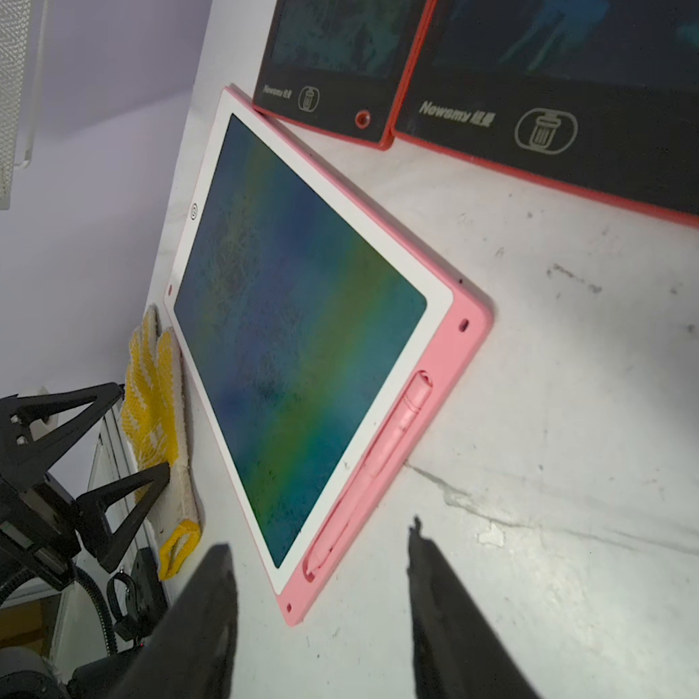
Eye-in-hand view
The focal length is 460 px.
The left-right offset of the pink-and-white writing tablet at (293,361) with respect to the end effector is 0.5 in left.
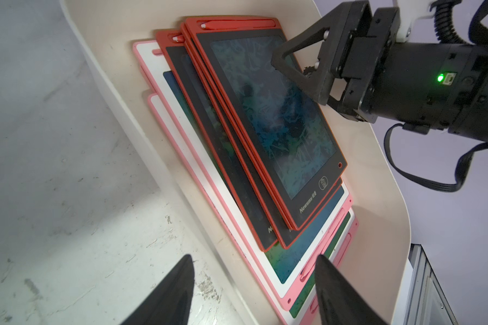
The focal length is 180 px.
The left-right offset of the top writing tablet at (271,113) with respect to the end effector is 0.6 in right.
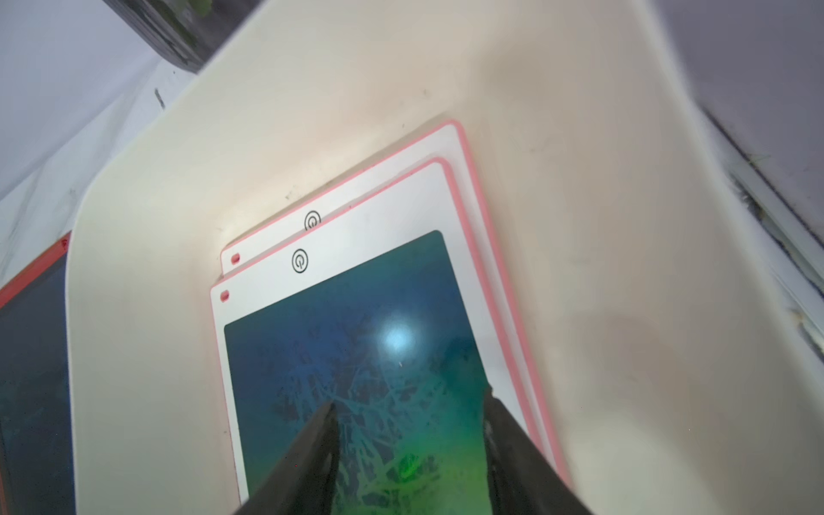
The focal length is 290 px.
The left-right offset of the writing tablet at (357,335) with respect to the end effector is 1.1 in left.
